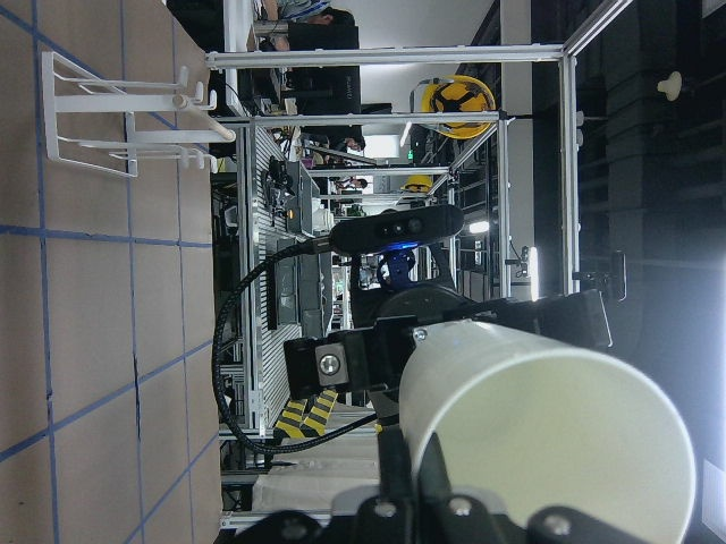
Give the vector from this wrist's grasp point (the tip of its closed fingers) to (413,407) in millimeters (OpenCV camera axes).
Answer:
(2, -17, 1)

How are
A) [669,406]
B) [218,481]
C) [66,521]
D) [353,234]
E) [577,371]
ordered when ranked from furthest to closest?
1. [218,481]
2. [66,521]
3. [353,234]
4. [577,371]
5. [669,406]

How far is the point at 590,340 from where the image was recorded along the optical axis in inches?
8.73

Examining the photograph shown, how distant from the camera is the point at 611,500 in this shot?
18.5 cm

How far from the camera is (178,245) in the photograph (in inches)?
43.31

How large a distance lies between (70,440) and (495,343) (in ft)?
2.304

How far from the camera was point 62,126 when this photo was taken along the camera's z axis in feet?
2.236

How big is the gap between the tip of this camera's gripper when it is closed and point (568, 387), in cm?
7.6

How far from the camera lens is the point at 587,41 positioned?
1158 millimetres

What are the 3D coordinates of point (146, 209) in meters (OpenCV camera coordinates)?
(-0.399, -0.112, 0.946)

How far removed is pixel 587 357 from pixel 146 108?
2.292 feet

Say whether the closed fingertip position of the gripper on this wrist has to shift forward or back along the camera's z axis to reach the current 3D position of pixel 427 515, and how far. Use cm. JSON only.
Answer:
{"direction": "back", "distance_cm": 4.4}

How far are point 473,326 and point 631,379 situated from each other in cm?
5.6

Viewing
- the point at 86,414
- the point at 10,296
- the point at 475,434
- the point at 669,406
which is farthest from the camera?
the point at 86,414

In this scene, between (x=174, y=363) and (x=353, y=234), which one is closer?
(x=353, y=234)

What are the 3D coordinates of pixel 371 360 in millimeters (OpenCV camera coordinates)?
(2, 43, 250)

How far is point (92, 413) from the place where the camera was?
2.433 feet

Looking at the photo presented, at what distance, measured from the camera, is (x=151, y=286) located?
3.132ft

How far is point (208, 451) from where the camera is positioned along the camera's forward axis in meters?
1.273

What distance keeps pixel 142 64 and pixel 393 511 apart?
101.1 centimetres

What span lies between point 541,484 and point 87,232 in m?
0.724

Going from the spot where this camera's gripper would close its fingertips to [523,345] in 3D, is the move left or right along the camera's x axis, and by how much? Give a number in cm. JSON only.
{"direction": "right", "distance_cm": 3.5}

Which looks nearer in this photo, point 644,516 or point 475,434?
point 644,516

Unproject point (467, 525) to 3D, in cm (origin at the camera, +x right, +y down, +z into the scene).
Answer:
(2.0, 5.2, 10.6)

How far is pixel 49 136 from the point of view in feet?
2.126

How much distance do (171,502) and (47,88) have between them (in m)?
0.783

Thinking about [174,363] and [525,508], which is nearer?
[525,508]
